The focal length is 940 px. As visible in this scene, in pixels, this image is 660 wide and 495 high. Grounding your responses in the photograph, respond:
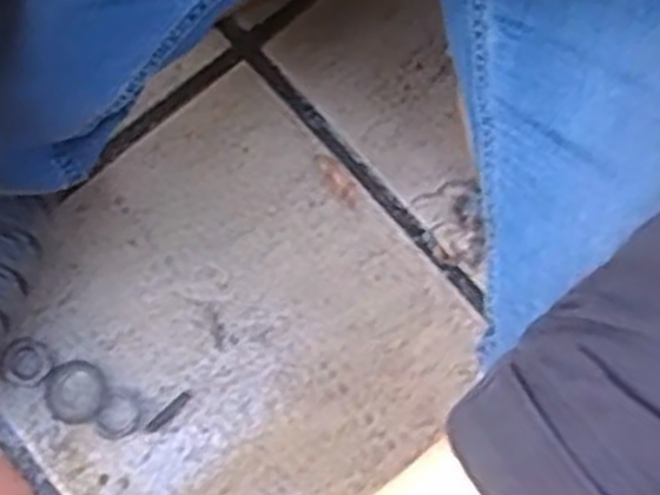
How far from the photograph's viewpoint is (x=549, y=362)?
14.56 inches

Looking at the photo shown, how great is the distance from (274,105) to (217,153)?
0.196 ft

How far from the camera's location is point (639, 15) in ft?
1.46

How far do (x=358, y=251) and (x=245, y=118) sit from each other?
13.3 centimetres

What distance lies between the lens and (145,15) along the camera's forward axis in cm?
39.8

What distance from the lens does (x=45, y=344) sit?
659 mm

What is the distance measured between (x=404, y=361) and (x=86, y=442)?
237 millimetres

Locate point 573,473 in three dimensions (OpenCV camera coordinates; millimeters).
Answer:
(79, 75, 349)

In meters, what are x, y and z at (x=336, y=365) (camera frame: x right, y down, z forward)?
(0.000, 0.085, 0.703)

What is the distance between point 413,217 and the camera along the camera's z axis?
0.74 meters

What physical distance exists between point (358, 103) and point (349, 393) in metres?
0.22

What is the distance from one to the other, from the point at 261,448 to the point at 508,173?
1.022ft

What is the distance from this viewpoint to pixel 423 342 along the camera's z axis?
0.72 metres

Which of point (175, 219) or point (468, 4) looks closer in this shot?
point (468, 4)

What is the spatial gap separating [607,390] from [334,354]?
0.37m

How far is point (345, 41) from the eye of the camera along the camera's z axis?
0.76 metres

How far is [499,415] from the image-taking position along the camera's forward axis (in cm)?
37.1

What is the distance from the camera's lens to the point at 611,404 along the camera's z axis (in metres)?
0.35

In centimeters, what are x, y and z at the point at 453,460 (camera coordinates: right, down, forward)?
(4.3, 7.8, 37.4)
